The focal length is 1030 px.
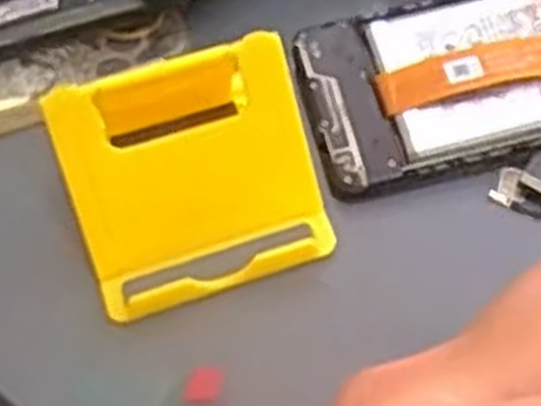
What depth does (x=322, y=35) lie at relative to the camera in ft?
1.187

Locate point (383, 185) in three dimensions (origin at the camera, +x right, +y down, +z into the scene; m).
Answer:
(0.036, -0.006, 0.329)

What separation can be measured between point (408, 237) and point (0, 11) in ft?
0.554

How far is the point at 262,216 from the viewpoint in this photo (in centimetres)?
32.3

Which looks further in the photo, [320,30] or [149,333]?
[320,30]

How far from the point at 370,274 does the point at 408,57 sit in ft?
0.270

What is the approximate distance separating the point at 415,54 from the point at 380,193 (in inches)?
2.13

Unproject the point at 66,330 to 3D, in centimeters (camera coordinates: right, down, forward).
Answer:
(-6.0, 3.8, 32.0)

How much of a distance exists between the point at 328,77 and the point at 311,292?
0.266ft

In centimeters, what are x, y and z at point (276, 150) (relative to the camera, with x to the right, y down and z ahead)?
(0.2, -1.6, 31.8)

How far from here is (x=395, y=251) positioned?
31.7cm

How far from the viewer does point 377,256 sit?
0.316 m

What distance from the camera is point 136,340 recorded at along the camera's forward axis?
12.21 inches

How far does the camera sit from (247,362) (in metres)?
0.299

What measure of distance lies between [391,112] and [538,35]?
2.37 inches

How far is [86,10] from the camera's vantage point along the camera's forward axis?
377 mm

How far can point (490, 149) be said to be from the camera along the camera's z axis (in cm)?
32.9

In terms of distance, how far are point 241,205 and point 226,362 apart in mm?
49

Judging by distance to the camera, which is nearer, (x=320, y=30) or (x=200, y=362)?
(x=200, y=362)

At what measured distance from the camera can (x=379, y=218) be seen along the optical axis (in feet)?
1.066
